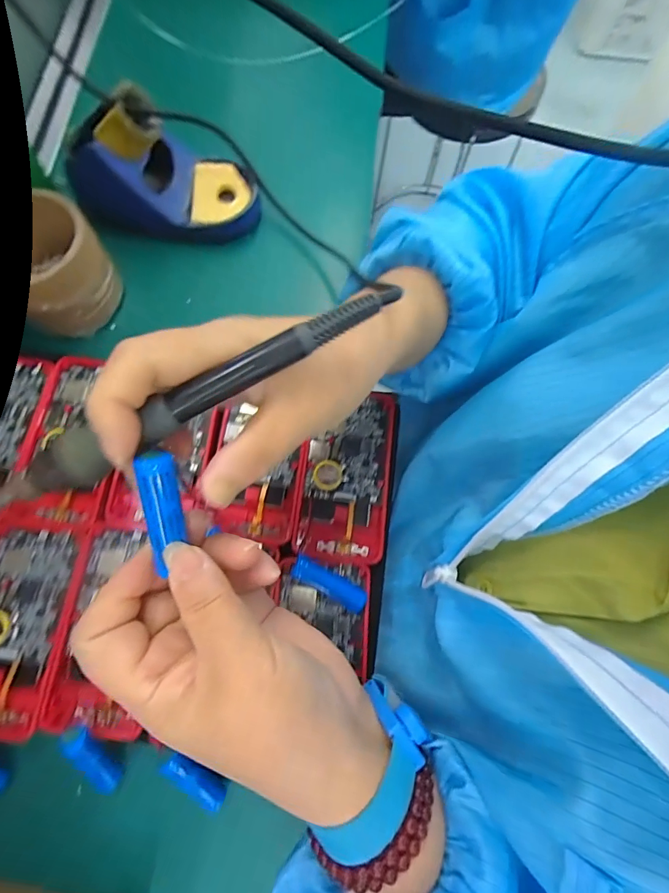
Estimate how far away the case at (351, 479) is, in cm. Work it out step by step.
Opposite edges: (377, 394), (355, 564)
Real size ≈ 12.3 cm
Size in the image = sqrt((377 - 355)^2 + (564 - 394)^2) = 171 px
Focal length ≈ 420 px
Distance = focal length * real size / size in the image = 420 * 12.3 / 171 = 30.2 cm
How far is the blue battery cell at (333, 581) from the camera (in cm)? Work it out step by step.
Opposite edges: (293, 564), (366, 604)
Real size ≈ 5.4 cm
Size in the image = sqrt((366 - 293)^2 + (604 - 564)^2) = 83 px
Distance = focal length * real size / size in the image = 420 * 5.4 / 83 = 27.3 cm
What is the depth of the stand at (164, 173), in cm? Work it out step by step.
Opposite edges: (88, 116), (246, 236)
Real size ≈ 16.2 cm
Size in the image = sqrt((246 - 88)^2 + (236 - 116)^2) = 198 px
Distance = focal length * real size / size in the image = 420 * 16.2 / 198 = 34.4 cm
